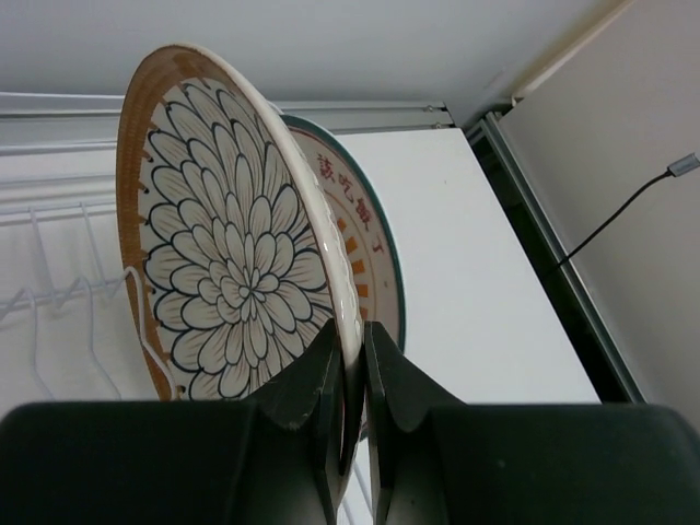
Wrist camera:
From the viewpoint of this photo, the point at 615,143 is 66.2 cm away.
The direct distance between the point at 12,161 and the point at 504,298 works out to 50.1 cm.
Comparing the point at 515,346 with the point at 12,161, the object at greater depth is the point at 515,346.
